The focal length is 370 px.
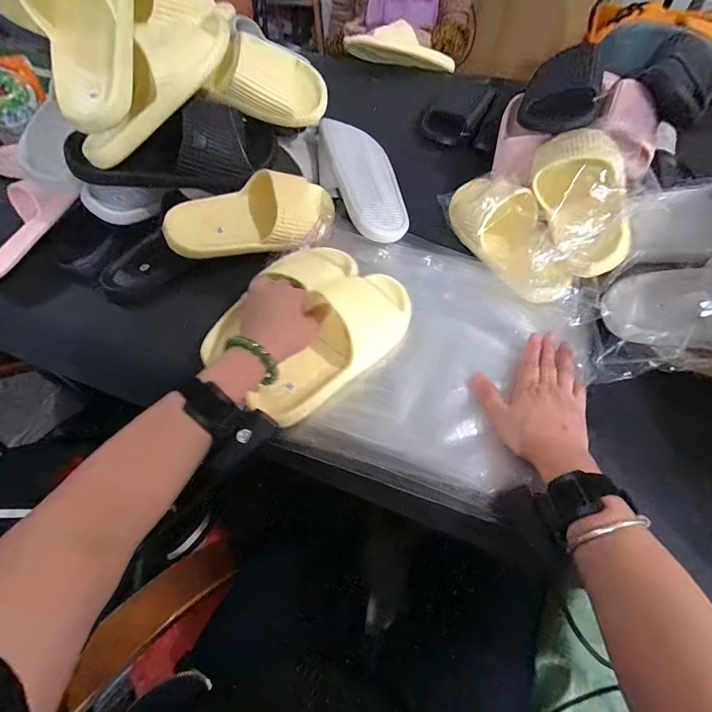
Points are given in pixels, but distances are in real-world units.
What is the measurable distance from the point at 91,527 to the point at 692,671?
41.1 cm

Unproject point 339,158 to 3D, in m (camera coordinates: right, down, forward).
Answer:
(-0.027, -0.315, 0.592)

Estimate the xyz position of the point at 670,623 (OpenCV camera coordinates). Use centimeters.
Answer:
(19.7, 16.7, 23.3)

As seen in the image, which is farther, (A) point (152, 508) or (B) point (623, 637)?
(A) point (152, 508)

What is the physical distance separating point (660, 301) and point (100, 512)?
593 mm

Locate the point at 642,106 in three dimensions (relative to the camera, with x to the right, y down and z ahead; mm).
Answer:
(423, -368, 548)

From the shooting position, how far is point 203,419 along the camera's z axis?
355mm

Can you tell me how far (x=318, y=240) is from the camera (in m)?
0.57

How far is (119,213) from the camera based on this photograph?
1.758ft

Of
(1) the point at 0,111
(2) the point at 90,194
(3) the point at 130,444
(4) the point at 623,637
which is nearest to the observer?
(4) the point at 623,637

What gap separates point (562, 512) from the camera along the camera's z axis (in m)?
0.32

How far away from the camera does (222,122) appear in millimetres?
499

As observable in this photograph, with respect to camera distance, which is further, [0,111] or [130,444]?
[0,111]

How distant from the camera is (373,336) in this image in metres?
0.46

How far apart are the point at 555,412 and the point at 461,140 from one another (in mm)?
564

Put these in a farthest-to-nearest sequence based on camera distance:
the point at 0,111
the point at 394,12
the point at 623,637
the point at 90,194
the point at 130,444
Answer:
the point at 394,12 > the point at 0,111 > the point at 90,194 > the point at 130,444 > the point at 623,637

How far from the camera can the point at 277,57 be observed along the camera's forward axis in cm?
51.9

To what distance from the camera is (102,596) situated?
0.29 m

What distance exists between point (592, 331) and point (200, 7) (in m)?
0.69

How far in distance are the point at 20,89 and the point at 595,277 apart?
1168mm

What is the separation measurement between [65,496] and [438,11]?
1469 millimetres

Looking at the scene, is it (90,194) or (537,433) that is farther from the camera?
(90,194)

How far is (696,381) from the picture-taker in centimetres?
37.5
